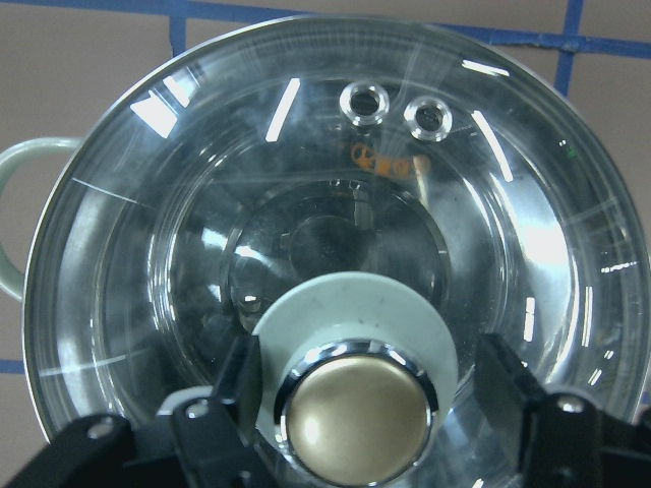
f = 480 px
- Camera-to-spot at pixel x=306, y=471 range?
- 12.7 cm
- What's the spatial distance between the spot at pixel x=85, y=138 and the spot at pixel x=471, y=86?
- 13.6 cm
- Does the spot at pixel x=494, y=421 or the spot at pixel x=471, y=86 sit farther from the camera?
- The spot at pixel x=471, y=86
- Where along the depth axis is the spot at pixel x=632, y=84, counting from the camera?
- 30.1 cm
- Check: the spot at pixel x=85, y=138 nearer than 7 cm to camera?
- Nope
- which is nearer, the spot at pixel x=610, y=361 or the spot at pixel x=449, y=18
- The spot at pixel x=610, y=361
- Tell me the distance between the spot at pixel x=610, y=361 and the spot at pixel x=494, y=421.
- 8.9 cm
